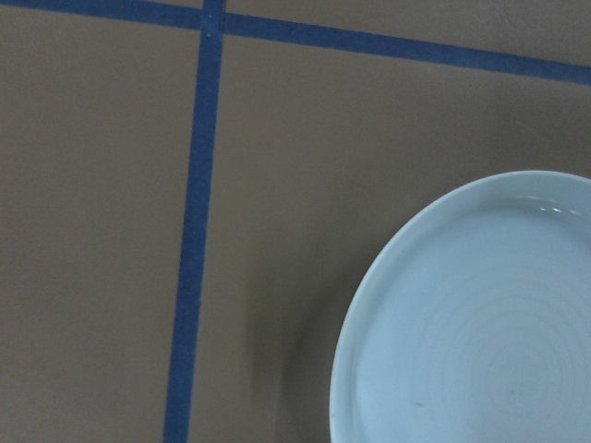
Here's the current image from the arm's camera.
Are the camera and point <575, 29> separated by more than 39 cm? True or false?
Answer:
false
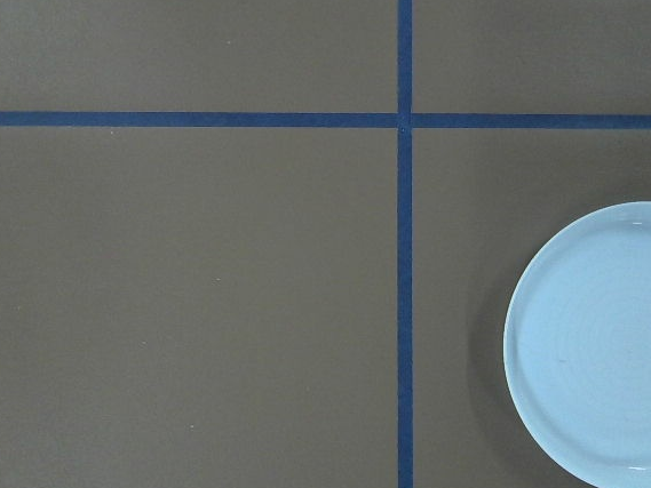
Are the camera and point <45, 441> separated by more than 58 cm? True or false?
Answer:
false
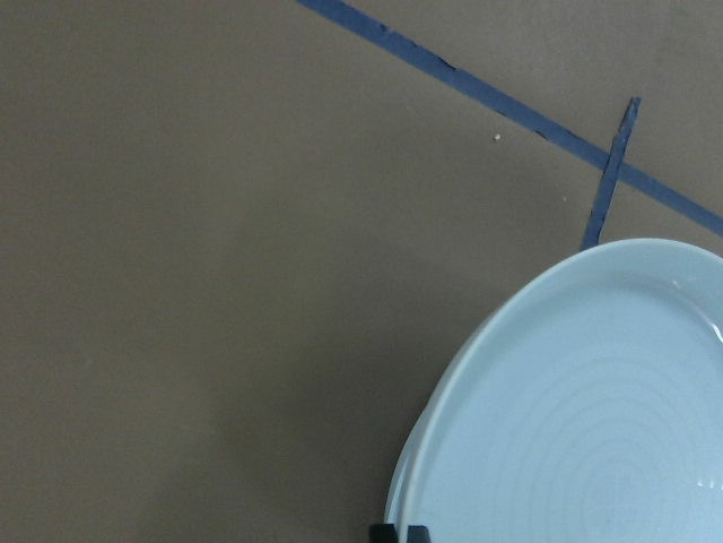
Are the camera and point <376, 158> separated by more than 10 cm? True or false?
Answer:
true
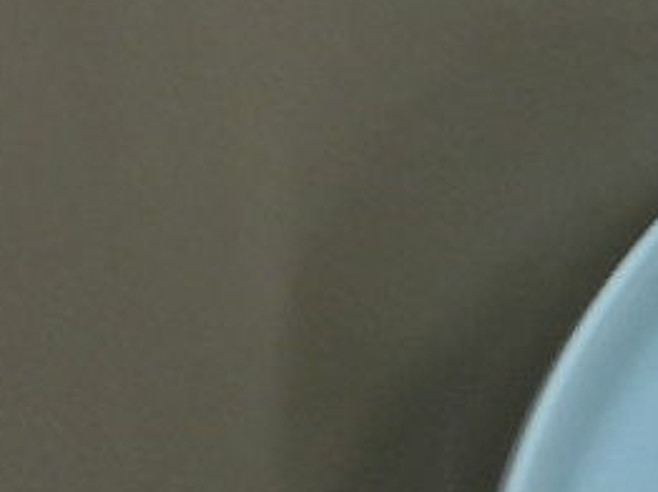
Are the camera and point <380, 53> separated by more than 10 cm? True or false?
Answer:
true
